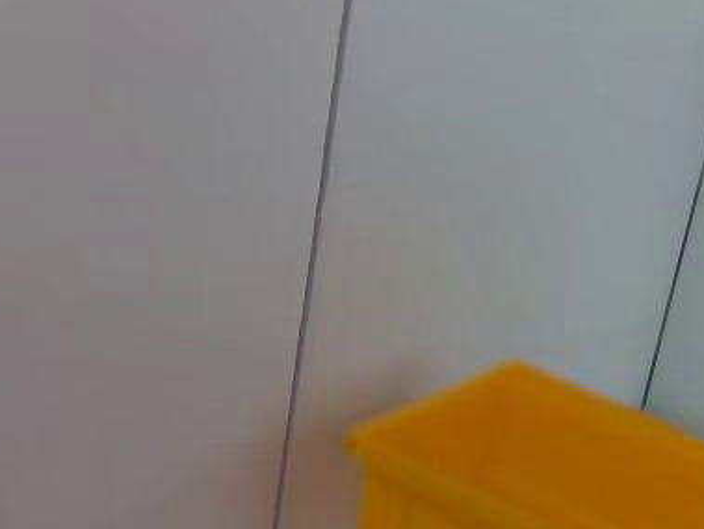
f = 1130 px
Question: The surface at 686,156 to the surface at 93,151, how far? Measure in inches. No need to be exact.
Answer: Straight line: 20 in.

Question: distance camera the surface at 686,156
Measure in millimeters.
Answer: 780 mm.

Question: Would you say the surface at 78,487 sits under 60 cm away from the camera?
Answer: Yes

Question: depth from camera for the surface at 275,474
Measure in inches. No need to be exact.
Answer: Maybe 21 in.

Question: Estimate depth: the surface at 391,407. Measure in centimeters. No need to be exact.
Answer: About 60 cm.

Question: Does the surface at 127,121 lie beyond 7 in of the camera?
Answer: Yes

